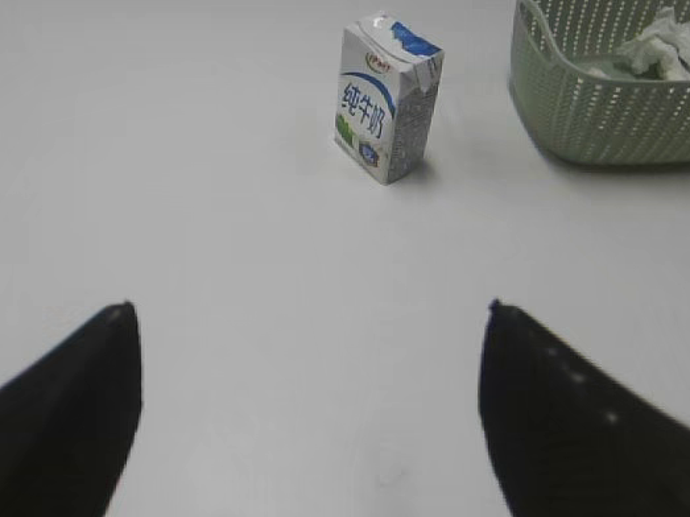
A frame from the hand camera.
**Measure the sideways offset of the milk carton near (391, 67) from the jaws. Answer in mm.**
57 millimetres to the right or so.

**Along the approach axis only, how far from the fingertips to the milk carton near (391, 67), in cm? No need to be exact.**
Around 33 centimetres to go.

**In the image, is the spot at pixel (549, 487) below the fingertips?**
Yes.

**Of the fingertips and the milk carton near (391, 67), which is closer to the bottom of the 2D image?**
The fingertips are closer to the bottom edge than the milk carton near (391, 67).

